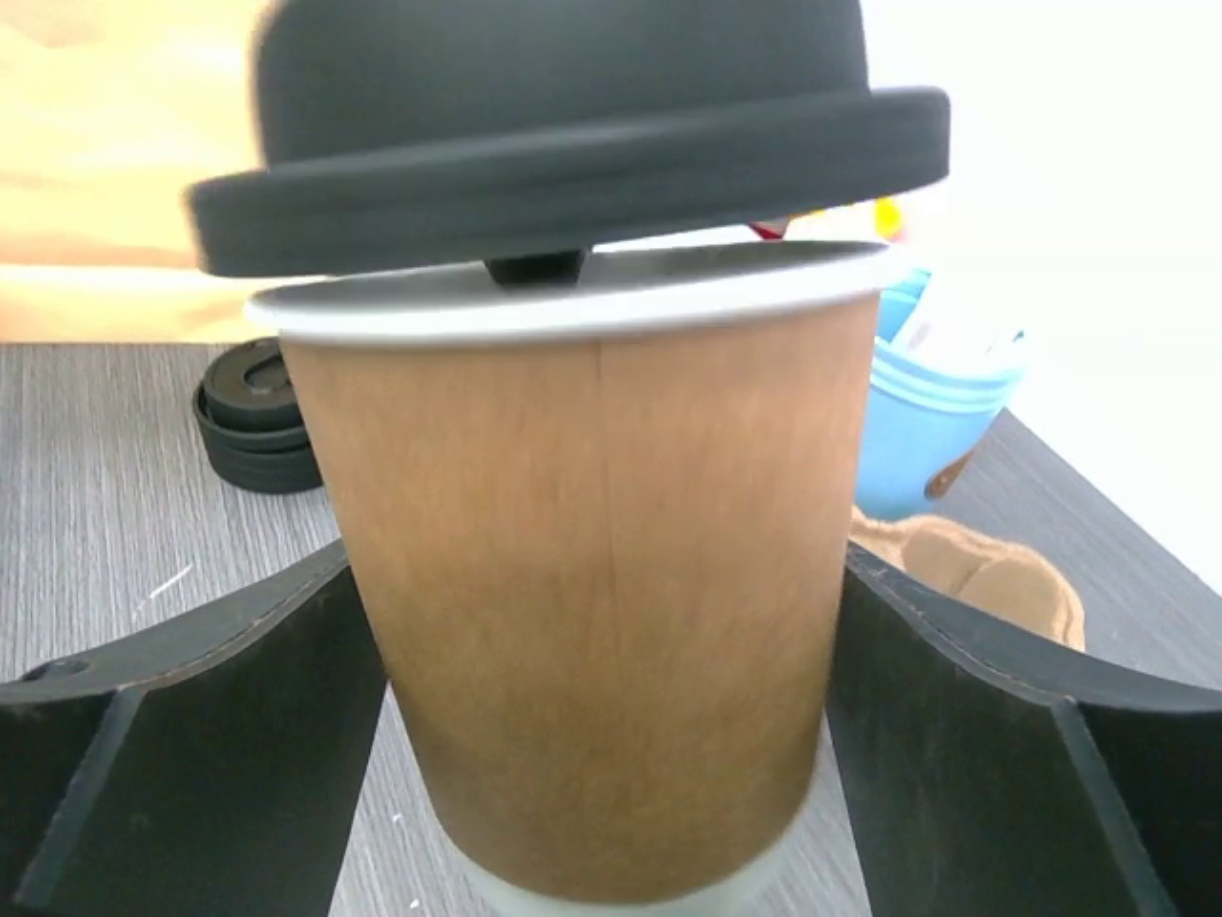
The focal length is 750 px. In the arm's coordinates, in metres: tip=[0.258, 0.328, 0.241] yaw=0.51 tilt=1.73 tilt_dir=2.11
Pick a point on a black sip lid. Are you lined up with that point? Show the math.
Black sip lid: pixel (573, 125)
Going straight down, the gripper lands: below the picture
Offset right in the picture ≈ -0.017 m
Offset up in the picture ≈ -0.038 m, after correcting for the viewing angle (in raw pixels, the point is above the landing spot)
Picture right, in the arm's axes = (cos(yaw), sin(yaw)) = (cos(0.51), sin(0.51)) = (0.873, 0.488)
Picture up, in the arm's axes = (-sin(yaw), cos(yaw)) = (-0.488, 0.873)
Move = offset right · picture right + offset up · picture up = -0.017 · (0.873, 0.488) + (-0.038) · (-0.488, 0.873) = (0.004, -0.041) m
Target = tip + move = (0.258, 0.328) + (0.004, -0.041) = (0.262, 0.287) m
Length of the move = √(0.004² + (-0.041)²) = 0.041 m
Lined up (within 0.02 m)? 0.041 ≥ 0.02, so no
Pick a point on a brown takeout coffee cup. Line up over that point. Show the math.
Brown takeout coffee cup: pixel (583, 593)
Going straight down, the gripper lands: below the picture
Offset right in the picture ≈ -0.009 m
Offset up in the picture ≈ -0.049 m, after correcting for the viewing angle (in raw pixels, the point is above the landing spot)
Picture right, in the arm's axes = (cos(yaw), sin(yaw)) = (cos(0.51), sin(0.51)) = (0.873, 0.488)
Picture up, in the arm's axes = (-sin(yaw), cos(yaw)) = (-0.488, 0.873)
Move = offset right · picture right + offset up · picture up = -0.009 · (0.873, 0.488) + (-0.049) · (-0.488, 0.873) = (0.016, -0.047) m
Target = tip + move = (0.258, 0.328) + (0.016, -0.047) = (0.274, 0.281) m
Length of the move = √(0.016² + (-0.047)²) = 0.050 m
Lined up already (within 0.02 m)? 0.050 ≥ 0.02, so no
